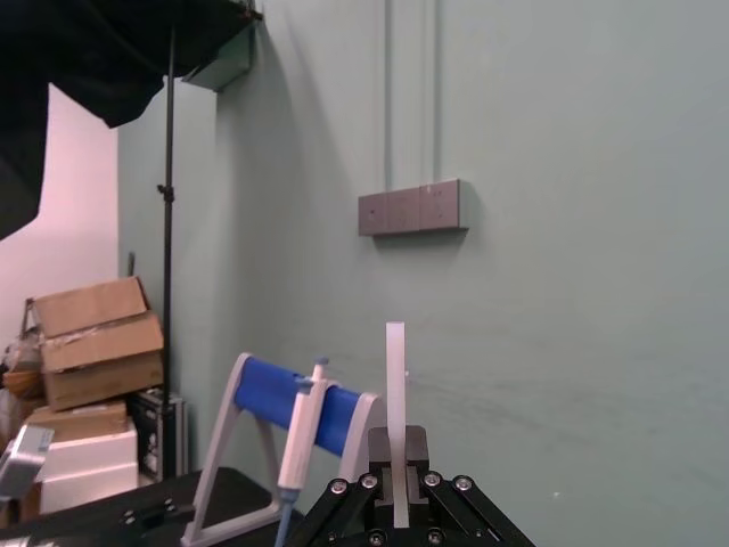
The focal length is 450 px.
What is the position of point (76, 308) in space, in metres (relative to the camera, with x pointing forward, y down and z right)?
(1.643, 0.102, -1.079)

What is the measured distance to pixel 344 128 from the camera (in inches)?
41.95

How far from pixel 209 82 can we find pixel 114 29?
0.457 meters

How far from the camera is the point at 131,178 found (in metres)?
2.255

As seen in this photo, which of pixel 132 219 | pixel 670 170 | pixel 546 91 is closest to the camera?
pixel 670 170

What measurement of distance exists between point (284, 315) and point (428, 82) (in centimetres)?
70.3

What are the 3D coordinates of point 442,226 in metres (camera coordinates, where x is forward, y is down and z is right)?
(0.813, -0.099, 0.133)

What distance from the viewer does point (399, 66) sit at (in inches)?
37.02

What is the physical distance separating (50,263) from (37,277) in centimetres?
8.8

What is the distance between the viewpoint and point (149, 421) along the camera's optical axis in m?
1.662

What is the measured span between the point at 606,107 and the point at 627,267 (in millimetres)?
236

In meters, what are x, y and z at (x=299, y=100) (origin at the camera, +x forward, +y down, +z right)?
(1.197, -0.482, -0.187)

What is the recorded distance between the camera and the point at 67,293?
5.381 feet

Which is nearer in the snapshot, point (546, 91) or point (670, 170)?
point (670, 170)

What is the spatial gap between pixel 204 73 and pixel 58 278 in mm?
1485

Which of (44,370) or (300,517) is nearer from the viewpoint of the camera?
(300,517)

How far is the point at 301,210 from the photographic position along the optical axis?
118.9 cm

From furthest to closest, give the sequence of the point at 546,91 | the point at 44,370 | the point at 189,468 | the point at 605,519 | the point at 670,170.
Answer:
the point at 189,468 > the point at 44,370 > the point at 546,91 > the point at 605,519 > the point at 670,170

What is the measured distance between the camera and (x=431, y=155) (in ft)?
2.890

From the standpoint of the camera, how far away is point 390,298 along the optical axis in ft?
3.149

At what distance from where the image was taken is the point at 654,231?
60.8 centimetres

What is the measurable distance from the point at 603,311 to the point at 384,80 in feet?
2.145
